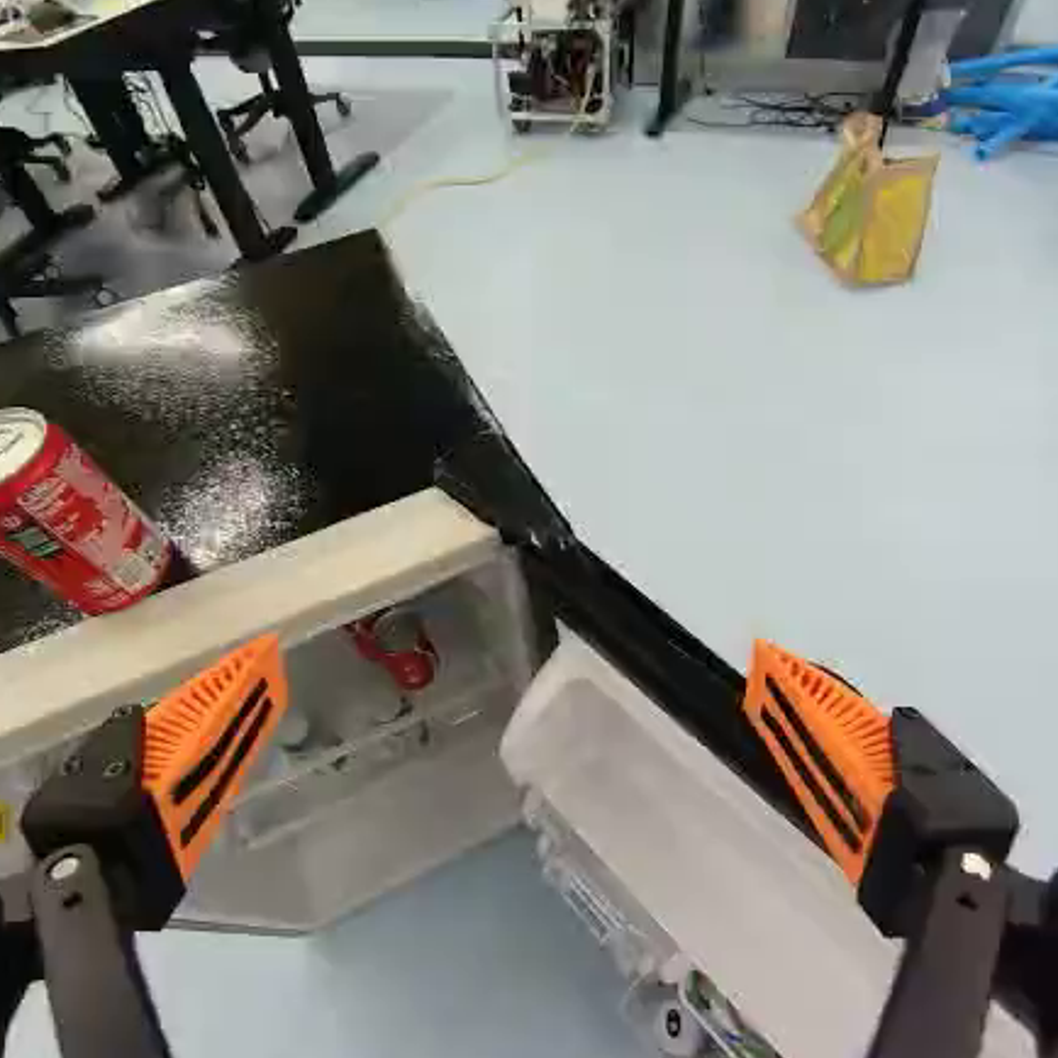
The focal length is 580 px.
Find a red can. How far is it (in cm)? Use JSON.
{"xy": [13, 479], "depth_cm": 24.7}
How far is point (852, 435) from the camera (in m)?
1.43
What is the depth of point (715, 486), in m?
1.38
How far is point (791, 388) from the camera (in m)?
1.55
